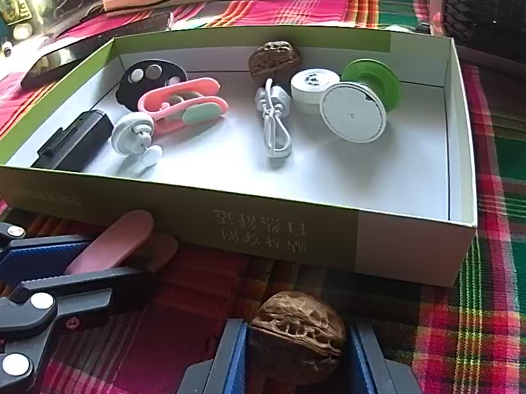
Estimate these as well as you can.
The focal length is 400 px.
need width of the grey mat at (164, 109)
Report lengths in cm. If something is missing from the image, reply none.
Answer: none
Check whether the width of the walnut at (297, 338) is under 1cm. If something is missing from the image, reply none.
Answer: No
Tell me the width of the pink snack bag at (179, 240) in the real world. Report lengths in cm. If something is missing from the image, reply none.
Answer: none
